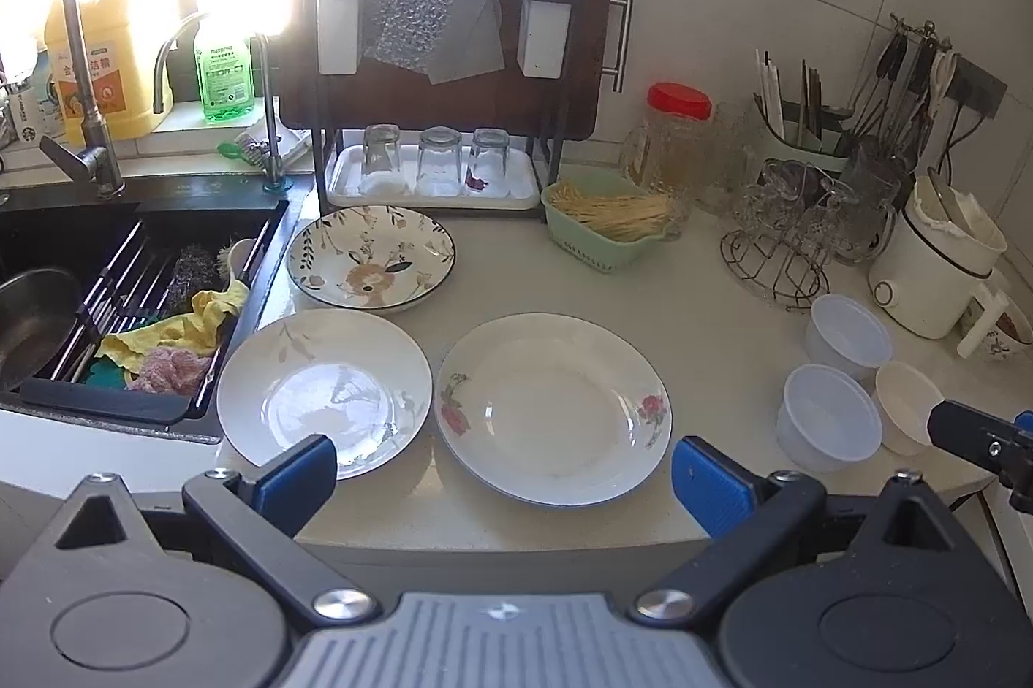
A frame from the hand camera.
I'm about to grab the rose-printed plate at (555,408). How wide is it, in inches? 8.0 inches
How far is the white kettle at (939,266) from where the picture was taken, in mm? 561 millimetres
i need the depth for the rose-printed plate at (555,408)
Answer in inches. 19.1 inches
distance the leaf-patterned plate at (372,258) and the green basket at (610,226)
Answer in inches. 10.8 inches
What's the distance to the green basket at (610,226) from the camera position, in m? 0.618 metres
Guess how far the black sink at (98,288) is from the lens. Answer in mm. 558 millimetres
